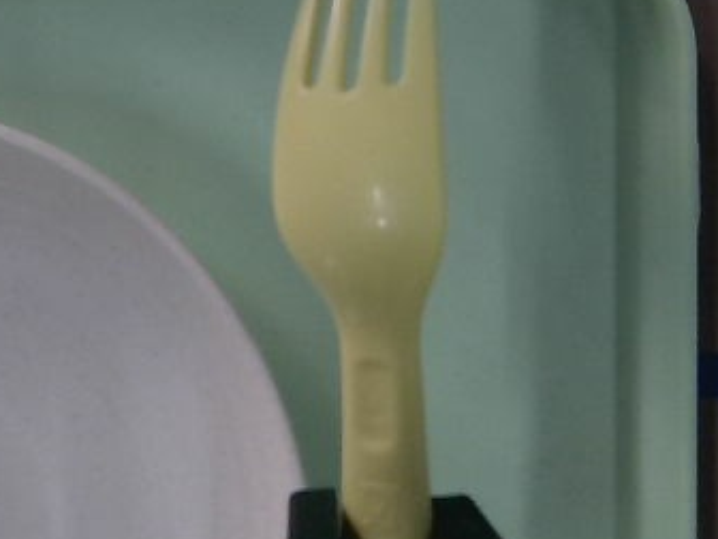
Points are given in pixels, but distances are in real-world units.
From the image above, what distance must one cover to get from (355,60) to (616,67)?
76 mm

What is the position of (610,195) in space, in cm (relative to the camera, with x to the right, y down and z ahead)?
(5.6, -1.6, 22.2)

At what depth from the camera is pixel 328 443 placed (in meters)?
0.230

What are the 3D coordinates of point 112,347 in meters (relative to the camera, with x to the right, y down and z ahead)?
(-0.057, 0.018, 0.227)

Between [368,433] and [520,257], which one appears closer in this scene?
[368,433]

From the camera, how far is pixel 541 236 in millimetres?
224

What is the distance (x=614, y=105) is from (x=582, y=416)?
69 millimetres

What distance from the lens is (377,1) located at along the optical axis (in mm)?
173

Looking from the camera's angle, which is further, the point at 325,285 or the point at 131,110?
the point at 131,110

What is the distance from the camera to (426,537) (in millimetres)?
154

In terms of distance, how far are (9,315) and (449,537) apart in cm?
12.6

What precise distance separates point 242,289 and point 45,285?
1.78 inches

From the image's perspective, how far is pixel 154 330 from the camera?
22.4cm

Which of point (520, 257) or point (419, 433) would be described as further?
point (520, 257)

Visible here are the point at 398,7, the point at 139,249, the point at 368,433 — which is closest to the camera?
the point at 368,433

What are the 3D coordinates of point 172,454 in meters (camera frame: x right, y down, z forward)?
(-0.043, 0.042, 0.228)

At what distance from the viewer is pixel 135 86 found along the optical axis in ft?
0.754

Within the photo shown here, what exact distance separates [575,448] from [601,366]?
19 millimetres

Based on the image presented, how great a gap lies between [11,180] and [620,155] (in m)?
0.135

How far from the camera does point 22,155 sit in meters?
0.208

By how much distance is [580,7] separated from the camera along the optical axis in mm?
220

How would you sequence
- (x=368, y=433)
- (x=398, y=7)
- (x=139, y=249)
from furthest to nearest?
1. (x=139, y=249)
2. (x=398, y=7)
3. (x=368, y=433)

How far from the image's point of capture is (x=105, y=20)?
9.05 inches
